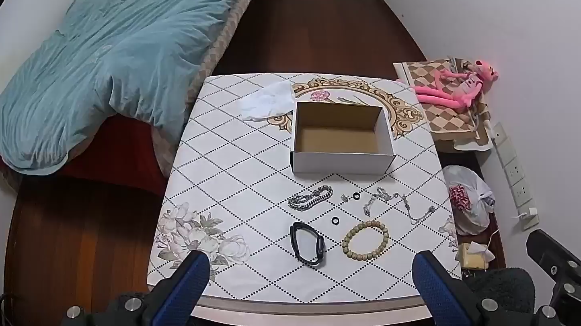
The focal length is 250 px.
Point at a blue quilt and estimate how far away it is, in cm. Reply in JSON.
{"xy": [118, 48], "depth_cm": 39.2}
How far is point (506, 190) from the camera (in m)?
0.747
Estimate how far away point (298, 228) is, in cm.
40.8
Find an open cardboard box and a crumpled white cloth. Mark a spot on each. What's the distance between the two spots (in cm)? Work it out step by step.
Open cardboard box: pixel (341, 137), depth ≈ 50.1 cm
Crumpled white cloth: pixel (267, 100), depth ≈ 53.5 cm
Difference in the image plane ≈ 18.6 cm
Depth difference = 53.5 - 50.1 = 3.4 cm
Distance = √(difference in the image plane² + depth difference²) = √(18.6² + 3.4²) = 18.9 cm
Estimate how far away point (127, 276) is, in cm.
71.3
